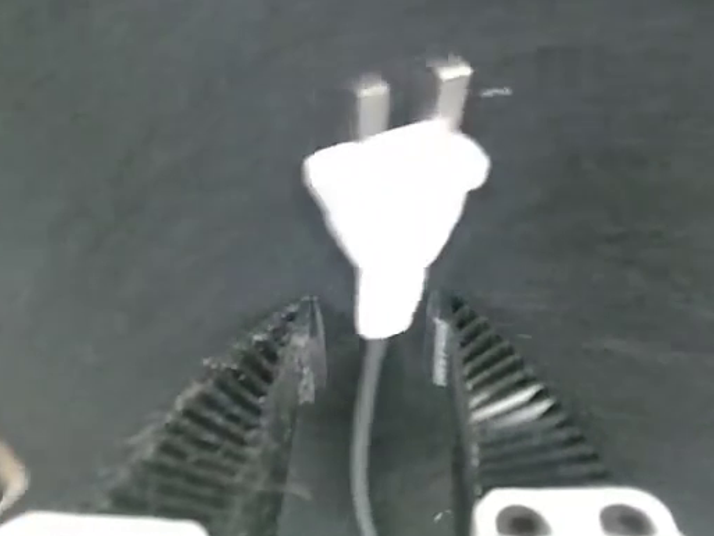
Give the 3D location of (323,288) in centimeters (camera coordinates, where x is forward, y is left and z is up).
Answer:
(11.5, 0.6, -0.4)

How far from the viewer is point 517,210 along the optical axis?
0.343 ft

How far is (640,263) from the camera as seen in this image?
0.354 ft

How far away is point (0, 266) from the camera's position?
0.385 feet

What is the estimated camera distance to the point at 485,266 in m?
0.11

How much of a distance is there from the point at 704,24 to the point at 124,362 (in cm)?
11.6

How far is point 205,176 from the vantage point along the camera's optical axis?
0.10 metres

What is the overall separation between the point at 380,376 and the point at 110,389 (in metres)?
0.06

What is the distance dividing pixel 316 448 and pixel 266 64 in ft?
0.27

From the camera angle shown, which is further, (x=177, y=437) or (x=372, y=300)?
(x=372, y=300)

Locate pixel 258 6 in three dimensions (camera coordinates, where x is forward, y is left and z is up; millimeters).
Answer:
(91, 14, 38)

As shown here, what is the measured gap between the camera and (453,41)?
0.299ft

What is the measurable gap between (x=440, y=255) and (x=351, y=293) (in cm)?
1.8

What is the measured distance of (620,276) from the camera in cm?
11.0

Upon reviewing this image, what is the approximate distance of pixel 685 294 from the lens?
4.35 inches

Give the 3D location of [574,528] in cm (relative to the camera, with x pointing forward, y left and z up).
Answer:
(7.4, -2.5, -3.0)

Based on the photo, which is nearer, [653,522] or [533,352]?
[653,522]

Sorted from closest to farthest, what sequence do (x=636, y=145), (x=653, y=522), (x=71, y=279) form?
(x=653, y=522) < (x=636, y=145) < (x=71, y=279)

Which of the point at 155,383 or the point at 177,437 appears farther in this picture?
the point at 155,383

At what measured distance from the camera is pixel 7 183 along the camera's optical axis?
0.356ft

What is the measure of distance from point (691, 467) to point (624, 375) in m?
0.03

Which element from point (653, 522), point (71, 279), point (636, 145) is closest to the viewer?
point (653, 522)
